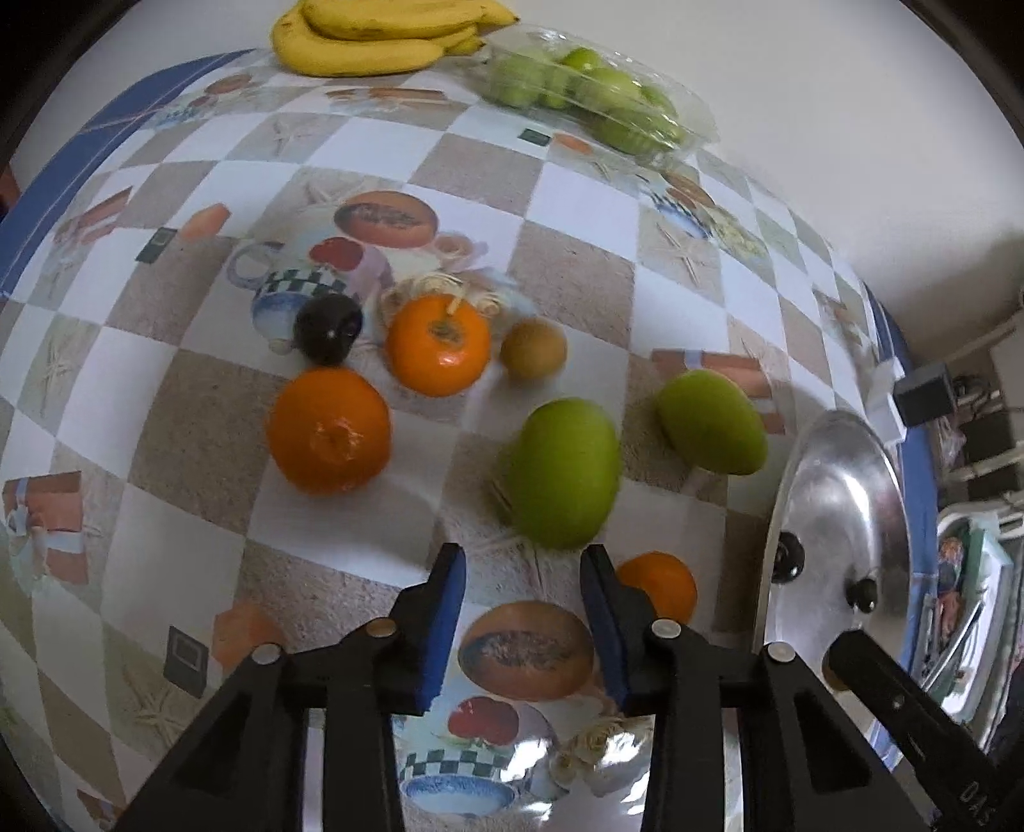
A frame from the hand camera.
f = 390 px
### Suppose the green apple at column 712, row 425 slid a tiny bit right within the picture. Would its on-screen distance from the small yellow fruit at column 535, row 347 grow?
Yes.

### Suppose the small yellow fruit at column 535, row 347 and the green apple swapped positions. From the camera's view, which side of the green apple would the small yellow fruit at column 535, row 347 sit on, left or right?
Right.

